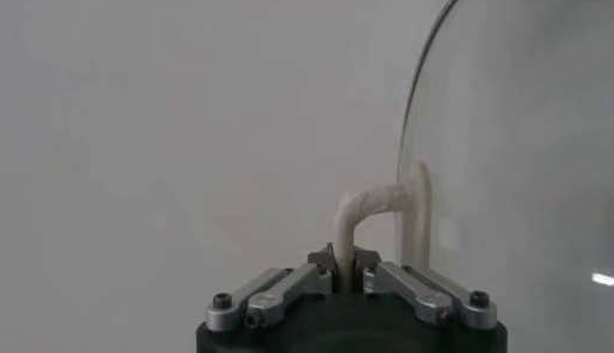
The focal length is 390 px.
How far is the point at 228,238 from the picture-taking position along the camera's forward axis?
22.84 inches

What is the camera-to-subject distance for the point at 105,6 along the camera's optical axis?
1.786ft

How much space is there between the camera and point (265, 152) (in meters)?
0.562

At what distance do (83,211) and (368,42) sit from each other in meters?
0.477

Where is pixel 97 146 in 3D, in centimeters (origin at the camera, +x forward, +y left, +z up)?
(56.5, 30.1, 4.4)

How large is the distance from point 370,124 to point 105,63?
38.7 centimetres

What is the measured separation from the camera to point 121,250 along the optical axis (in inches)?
22.92

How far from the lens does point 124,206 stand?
575 mm

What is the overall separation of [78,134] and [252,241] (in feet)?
0.958

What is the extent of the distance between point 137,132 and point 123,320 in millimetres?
282

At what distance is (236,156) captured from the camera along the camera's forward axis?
1.852 feet

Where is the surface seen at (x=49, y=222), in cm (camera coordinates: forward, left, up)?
(57.3, 37.3, -6.6)

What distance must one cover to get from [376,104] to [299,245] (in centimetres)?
23.2

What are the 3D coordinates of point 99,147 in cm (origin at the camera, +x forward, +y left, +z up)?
(56.5, 29.7, 4.2)

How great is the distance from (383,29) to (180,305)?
0.501m

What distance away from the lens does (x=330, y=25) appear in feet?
1.762

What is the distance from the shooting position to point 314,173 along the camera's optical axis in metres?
0.563

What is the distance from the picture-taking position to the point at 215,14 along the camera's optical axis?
0.543 meters
